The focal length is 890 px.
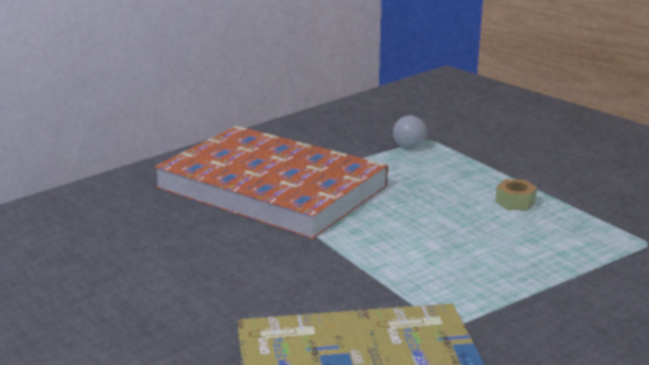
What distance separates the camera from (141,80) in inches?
50.98

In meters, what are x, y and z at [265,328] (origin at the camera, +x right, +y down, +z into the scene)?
(-0.052, 0.128, 0.778)

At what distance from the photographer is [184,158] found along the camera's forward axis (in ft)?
3.52

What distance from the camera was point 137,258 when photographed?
2.987 ft

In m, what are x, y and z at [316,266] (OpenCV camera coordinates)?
(-0.008, 0.085, 0.897)

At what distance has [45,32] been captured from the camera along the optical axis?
117.0 centimetres

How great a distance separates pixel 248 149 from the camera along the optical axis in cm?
109.5

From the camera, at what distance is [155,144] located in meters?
1.35

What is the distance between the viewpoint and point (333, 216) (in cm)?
97.6

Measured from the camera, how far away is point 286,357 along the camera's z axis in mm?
739

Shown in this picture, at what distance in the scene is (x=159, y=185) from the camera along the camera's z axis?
3.476 feet

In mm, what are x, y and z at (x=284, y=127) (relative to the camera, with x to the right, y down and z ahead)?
(-56, -77, 1239)
